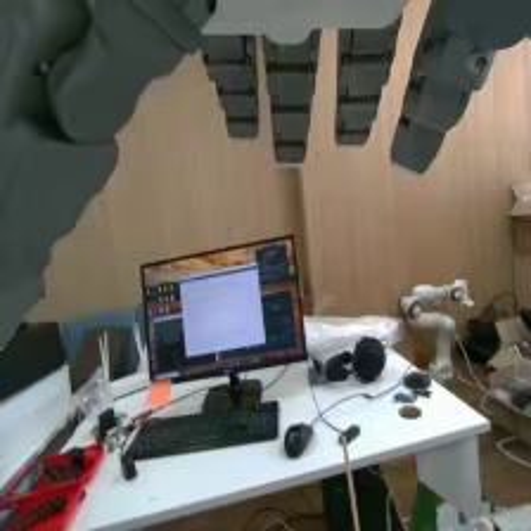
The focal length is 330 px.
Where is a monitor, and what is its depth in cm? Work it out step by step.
Pixel: (221, 311)
Opposite edges: (147, 321), (300, 300)
Apparent size = √((300 - 147)² + (321 - 300)²) = 154 px
Physical size ≈ 51.1 cm
Distance = focal length · physical size / apparent size = 330 · 51.1 / 154 = 109.5 cm
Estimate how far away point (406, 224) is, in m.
2.67
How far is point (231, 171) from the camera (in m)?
2.61
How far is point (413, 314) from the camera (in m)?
2.47
